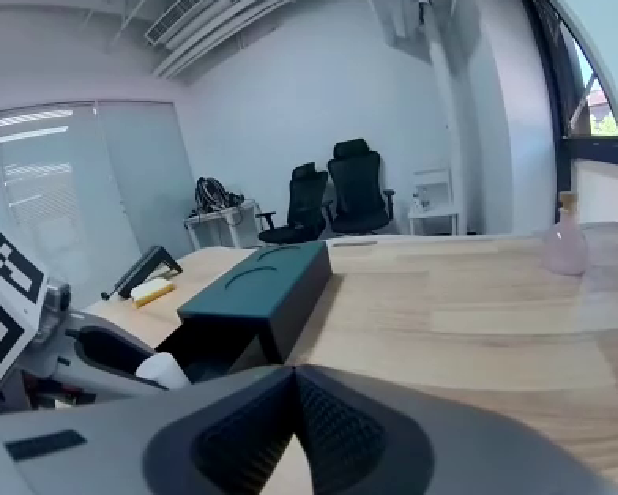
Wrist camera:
pixel (215,70) z-depth: 2.51 metres.
estimated 3D distance, pixel (119,144) to pixel (215,70): 1.50 metres.
measured depth of pixel (156,240): 2.55 metres.
pixel (119,144) camera depth: 2.12 metres.
pixel (114,106) depth (from camera): 2.01 metres.
farther of pixel (229,213) and pixel (344,259): Pixel (229,213).
Euclidean distance pixel (114,106) to pixel (344,259): 3.19 metres.
